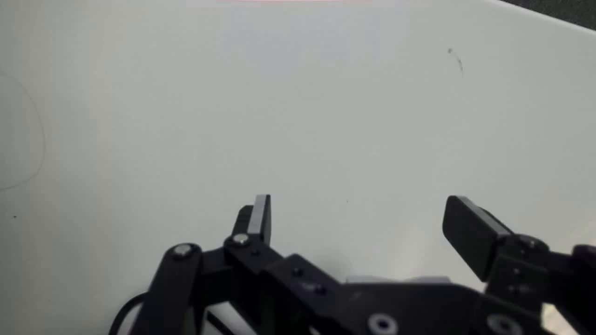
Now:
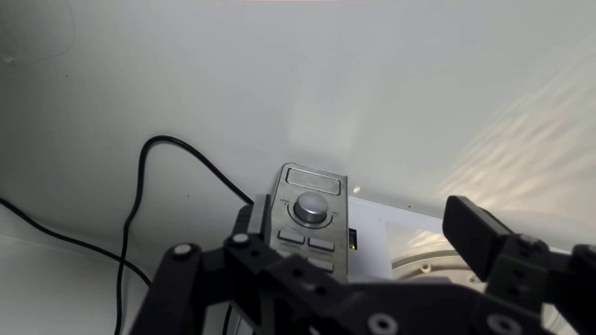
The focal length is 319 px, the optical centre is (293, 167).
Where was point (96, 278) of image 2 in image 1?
out of view
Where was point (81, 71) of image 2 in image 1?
[43, 211]
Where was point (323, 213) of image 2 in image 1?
out of view
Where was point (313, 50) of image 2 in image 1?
[375, 177]
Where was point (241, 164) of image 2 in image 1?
hidden
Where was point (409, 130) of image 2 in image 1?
hidden
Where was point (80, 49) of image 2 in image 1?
[49, 181]
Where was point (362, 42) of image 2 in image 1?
[433, 167]
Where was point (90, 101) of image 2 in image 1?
[48, 250]
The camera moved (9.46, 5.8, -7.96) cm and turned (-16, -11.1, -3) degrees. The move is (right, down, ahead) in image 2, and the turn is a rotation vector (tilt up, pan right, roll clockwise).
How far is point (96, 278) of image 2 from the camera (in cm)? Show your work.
Match in image 1: out of view, so can't triangulate
Depth ≈ 52.1 cm
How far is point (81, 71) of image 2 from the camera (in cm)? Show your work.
Match in image 1: (43, 211)
Lens distortion: small
With the camera's turn undone = (43, 211) rotated by (16, 11.1, 3) degrees = (130, 111)
Shift in x = 130 − 81 = 49 px
Pixels from centre = 130 − 293 = -163 px
Depth = (focal length × move right − pixels from centre × move ahead) ÷ shift = (319 × 9.46 − (-163) × (-7.96)) ÷ 49 = (3017.74 − 1297.48) ÷ 49 = 1720.26 ÷ 49 = 35.1 cm
